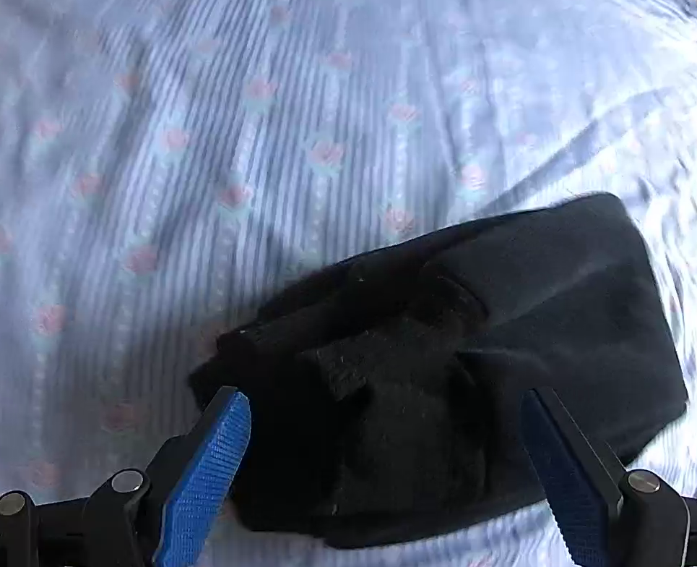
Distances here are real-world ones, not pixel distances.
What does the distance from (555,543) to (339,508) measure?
168 mm

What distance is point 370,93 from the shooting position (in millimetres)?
296

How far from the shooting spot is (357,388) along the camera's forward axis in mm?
167

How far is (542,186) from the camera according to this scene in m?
0.30

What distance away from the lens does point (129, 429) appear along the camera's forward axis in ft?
0.66

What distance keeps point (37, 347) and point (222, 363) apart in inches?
4.72

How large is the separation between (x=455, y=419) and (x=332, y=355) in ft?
0.18

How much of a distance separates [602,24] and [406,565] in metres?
0.61

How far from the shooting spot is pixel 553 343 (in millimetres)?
179

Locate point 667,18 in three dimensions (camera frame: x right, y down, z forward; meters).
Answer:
(0.571, -0.487, 0.540)

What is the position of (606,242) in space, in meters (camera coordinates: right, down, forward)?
(0.128, -0.020, 0.194)

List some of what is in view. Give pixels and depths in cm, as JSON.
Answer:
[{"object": "bed sheet", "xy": [245, 75], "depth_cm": 28.0}, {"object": "black pants", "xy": [462, 365], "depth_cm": 17.1}]

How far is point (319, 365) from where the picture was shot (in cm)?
16.9

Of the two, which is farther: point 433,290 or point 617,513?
point 433,290

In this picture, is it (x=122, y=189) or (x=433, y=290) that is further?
(x=122, y=189)

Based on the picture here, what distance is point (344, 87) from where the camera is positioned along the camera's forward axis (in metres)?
0.29

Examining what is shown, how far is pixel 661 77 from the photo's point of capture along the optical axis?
43.1 cm

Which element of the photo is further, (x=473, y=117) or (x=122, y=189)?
(x=473, y=117)
